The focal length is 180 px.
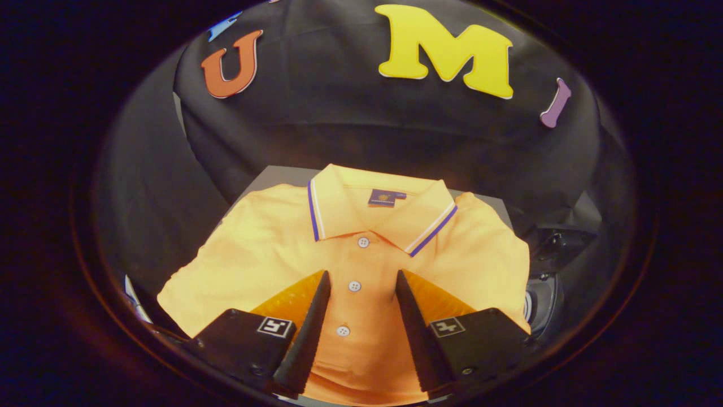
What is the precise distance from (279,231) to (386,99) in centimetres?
43.7

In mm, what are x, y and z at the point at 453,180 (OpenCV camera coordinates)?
(311, -102, 592)

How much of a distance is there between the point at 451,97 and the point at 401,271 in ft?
1.559

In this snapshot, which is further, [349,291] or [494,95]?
[494,95]

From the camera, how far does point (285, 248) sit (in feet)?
0.444

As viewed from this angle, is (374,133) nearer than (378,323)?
No

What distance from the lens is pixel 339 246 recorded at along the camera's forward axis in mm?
143

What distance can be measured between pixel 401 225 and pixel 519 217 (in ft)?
2.921

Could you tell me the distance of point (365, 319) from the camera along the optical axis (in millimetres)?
101

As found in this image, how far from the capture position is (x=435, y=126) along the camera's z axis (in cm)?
43.6

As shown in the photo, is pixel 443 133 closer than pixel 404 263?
No

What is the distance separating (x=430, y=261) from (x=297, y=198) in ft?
0.465

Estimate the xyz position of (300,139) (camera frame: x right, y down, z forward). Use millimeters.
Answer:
(-214, -243, 527)

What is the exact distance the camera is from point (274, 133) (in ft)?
1.679

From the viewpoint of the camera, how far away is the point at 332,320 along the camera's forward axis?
0.321ft

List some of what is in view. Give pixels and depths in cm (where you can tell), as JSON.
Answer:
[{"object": "collar label", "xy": [386, 197]}, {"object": "folded orange polo shirt", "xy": [361, 265], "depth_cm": 13.1}]

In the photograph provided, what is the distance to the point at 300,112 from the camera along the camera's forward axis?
446 millimetres

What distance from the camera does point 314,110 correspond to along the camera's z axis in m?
0.438
